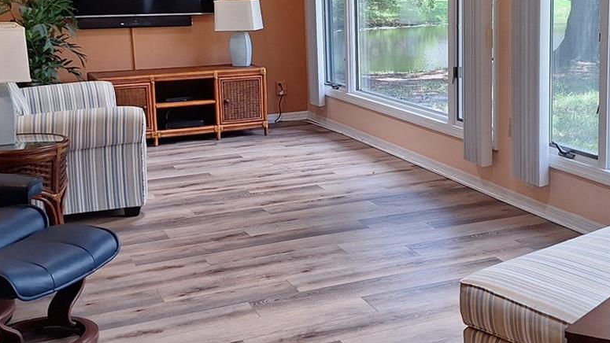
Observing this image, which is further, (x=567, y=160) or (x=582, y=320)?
(x=567, y=160)

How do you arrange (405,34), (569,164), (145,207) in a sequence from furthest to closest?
(405,34) → (145,207) → (569,164)

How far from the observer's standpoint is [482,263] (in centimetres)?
388

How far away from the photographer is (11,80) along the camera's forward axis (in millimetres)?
4066

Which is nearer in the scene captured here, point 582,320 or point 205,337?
point 582,320

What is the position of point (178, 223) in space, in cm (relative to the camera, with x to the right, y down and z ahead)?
(-72, 29, 480)

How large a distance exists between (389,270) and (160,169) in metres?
2.79

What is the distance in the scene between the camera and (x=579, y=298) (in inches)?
92.6

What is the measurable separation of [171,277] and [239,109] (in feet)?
11.3

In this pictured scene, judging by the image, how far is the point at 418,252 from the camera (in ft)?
13.4

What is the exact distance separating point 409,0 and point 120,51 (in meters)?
2.76

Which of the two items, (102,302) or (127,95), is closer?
(102,302)

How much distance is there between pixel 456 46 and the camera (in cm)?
536

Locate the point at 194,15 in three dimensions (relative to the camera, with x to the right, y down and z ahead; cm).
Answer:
(-101, -144, 749)

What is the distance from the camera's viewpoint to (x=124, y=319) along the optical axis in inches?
137

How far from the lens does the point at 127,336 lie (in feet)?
10.9

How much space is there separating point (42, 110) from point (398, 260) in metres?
2.73

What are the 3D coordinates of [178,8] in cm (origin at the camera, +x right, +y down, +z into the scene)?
(-113, -148, 739)

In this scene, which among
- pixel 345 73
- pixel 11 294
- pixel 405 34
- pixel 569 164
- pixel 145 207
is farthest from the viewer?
pixel 345 73

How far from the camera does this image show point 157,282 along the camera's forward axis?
12.7 feet

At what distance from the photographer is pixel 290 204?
16.6ft

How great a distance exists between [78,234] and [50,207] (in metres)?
1.05

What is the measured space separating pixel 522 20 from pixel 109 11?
407 centimetres
